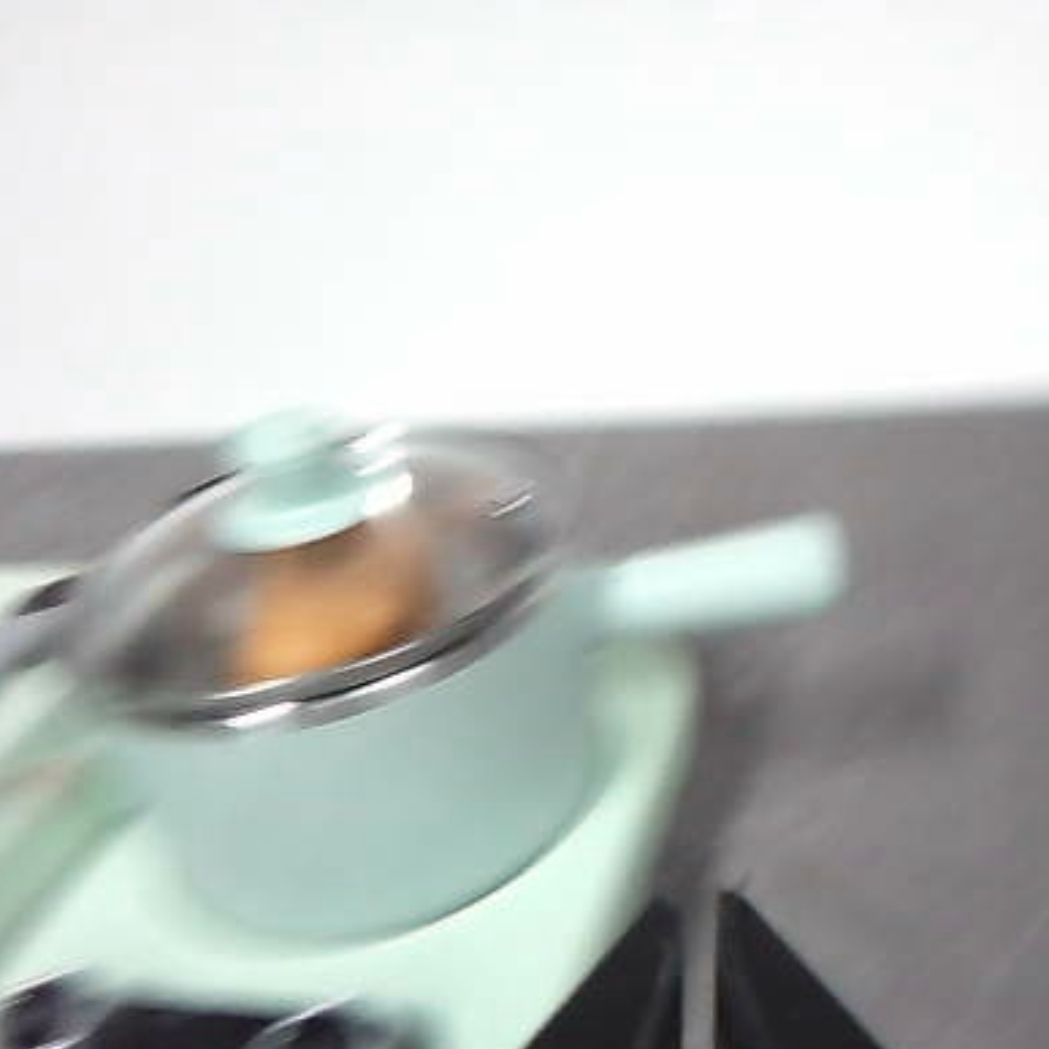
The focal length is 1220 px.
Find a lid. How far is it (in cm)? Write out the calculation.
Location: (348, 554)
Edge pixels: (72, 634), (544, 472)
Apparent size = sqrt((544 - 72)^2 + (634 - 472)^2) = 499 px
Actual size: about 14.9 cm
Depth = focal length * actual size / apparent size = 1220 * 14.9 / 499 = 36.4 cm
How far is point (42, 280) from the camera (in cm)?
82.8
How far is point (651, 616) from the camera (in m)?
0.394
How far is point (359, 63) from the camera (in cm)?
70.5
